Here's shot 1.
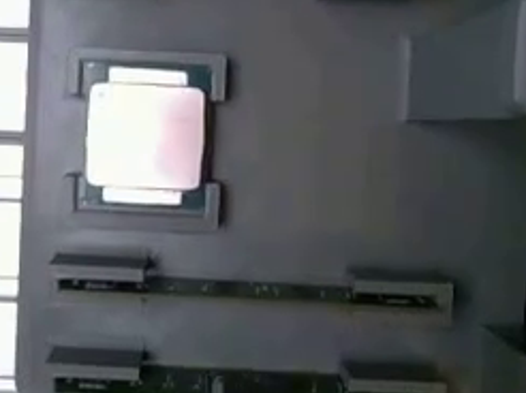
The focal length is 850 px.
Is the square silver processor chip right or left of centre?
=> Left
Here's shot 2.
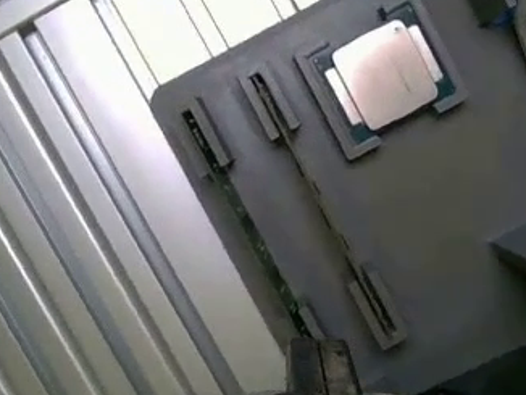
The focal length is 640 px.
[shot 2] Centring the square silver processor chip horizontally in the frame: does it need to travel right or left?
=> Left
